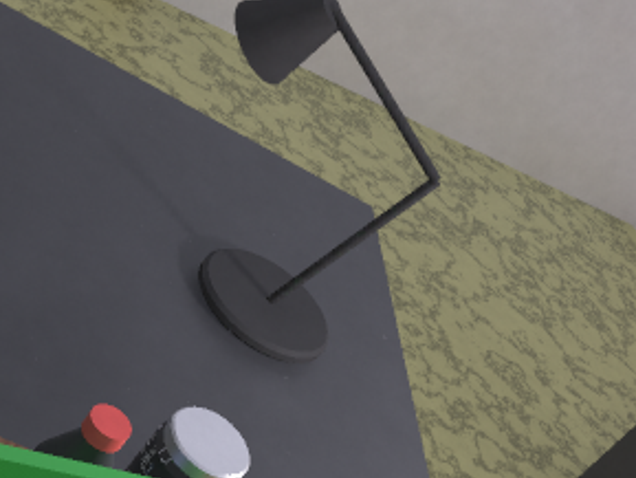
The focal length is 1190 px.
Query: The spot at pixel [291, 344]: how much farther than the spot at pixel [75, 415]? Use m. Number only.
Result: 0.27
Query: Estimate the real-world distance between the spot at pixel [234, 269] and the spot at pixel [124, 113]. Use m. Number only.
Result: 0.30
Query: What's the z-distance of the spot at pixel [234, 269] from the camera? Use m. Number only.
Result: 1.33
